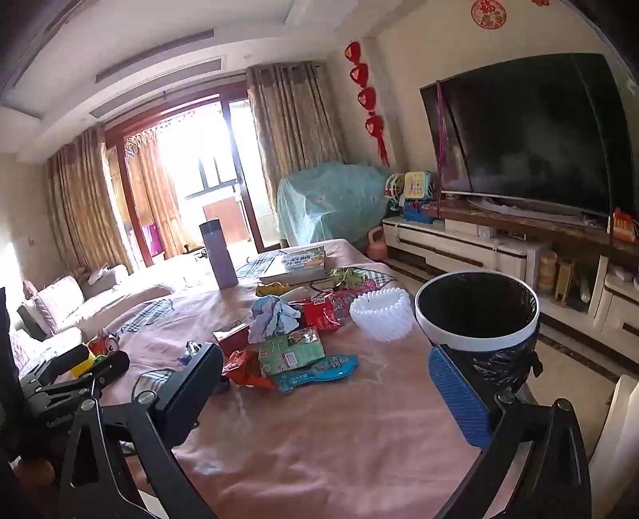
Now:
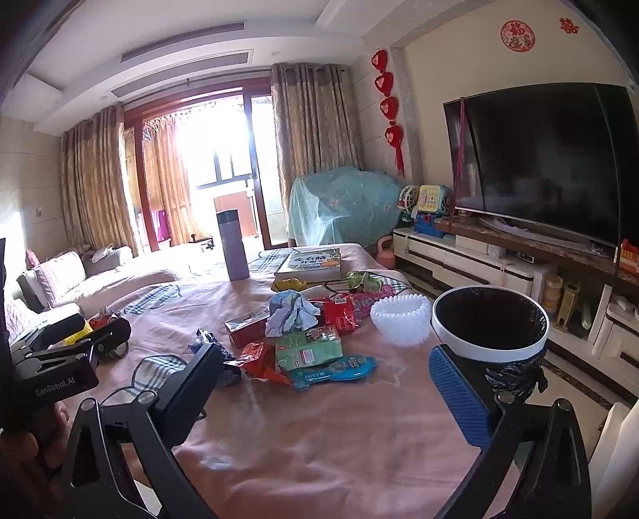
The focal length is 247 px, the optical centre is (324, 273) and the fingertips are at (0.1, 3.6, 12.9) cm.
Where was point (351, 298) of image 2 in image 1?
[330, 298]
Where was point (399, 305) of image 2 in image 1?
[377, 300]
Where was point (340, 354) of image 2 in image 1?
[322, 355]
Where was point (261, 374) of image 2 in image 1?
[246, 381]
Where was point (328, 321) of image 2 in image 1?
[309, 323]
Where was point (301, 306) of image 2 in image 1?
[281, 310]
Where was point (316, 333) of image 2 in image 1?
[297, 336]
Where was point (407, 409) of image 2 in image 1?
[390, 406]
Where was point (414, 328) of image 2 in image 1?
[394, 323]
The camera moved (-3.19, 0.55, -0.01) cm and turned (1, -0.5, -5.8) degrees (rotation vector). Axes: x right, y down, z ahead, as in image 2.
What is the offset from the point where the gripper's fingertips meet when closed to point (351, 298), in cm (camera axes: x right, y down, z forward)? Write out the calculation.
Match in image 1: (330, 298)
Lens distortion: small
Corrected for the turn = (330, 298) rotated by (-1, 0.5, 5.8) degrees = (329, 303)
Shift in x = 329 − 351 = -22 px
Pixels from centre = 329 − 324 = 5 px
Depth = (focal length × move right − pixels from centre × move ahead) / shift = (247 × (-3.19) − 5 × (-0.01)) / (-22) = (-787.93 − (-0.05)) / (-22) = -787.88 / (-22) = 35.8 cm
Right of the camera = (x − centre x) × depth / focal length = (351 − 324) × 35.8 / 247 = 3.9 cm
Down from the camera = (y − centre y) × depth / focal length = (298 − 273) × 35.8 / 247 = 3.6 cm
From the fingertips = (right, down, depth) − fingertips = (3.9, 3.6, 35.8) − (0.1, 3.6, 12.9) = (3.8, 0.0, 22.9) cm
Would the fingertips close on that exact spot? no
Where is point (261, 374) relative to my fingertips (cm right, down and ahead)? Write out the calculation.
Match in image 1: (246, 381)
Lens distortion: too large to triangulate
Estimated depth ≈ 25.7 cm
Right of the camera ≈ -7.2 cm
Down from the camera ≈ 11.4 cm
From the fingertips = (right, down, depth) − fingertips = (-7.2, 11.4, 25.7) − (0.1, 3.6, 12.9) = (-7.3, 7.8, 12.8) cm
Would the fingertips close on that exact spot? no
